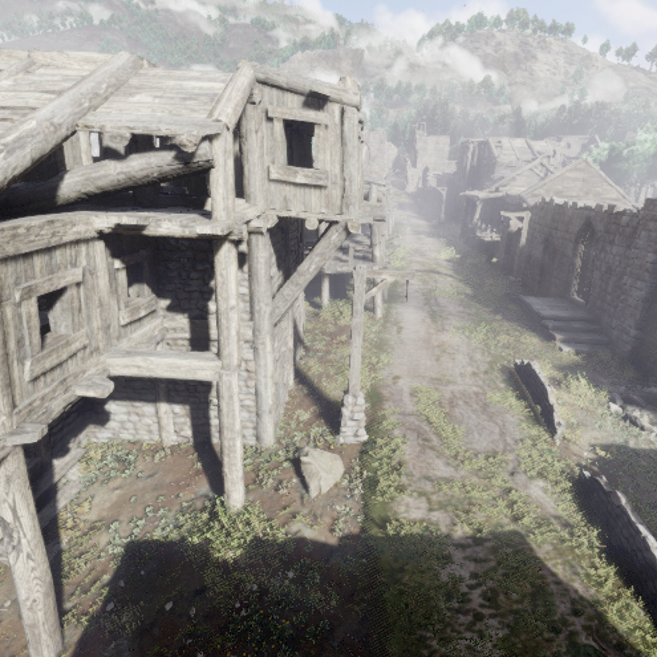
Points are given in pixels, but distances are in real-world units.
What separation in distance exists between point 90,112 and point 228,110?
2.32m

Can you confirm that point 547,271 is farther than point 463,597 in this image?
Yes

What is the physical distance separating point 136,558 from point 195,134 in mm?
8169

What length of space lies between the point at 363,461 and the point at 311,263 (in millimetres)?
5254

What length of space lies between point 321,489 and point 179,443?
4249 millimetres

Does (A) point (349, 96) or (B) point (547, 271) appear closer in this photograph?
(A) point (349, 96)

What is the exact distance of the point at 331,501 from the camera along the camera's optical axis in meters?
10.2

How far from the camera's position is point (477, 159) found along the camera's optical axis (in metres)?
55.0

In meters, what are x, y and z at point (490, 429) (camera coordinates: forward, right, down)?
(11.92, 4.58, 2.79)

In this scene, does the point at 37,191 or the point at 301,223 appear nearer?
the point at 37,191

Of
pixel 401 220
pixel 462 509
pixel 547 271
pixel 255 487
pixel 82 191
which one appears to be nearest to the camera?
pixel 82 191

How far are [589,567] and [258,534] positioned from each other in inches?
261

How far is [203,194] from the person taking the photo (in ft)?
39.9

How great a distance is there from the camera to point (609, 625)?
749cm

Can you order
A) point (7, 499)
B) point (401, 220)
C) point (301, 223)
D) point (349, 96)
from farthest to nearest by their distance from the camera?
1. point (401, 220)
2. point (301, 223)
3. point (349, 96)
4. point (7, 499)

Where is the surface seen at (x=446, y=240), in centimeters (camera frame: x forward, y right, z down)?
(3989, 1153, -859)

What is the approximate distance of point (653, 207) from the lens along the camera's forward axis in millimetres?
14147

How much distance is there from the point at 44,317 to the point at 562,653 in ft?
40.4

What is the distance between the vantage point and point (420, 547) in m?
8.69

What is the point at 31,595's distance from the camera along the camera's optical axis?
23.9ft

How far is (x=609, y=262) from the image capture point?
56.3 ft

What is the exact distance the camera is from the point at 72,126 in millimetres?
6922

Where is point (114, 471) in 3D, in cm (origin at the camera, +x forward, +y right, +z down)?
(1130, -526, 350)
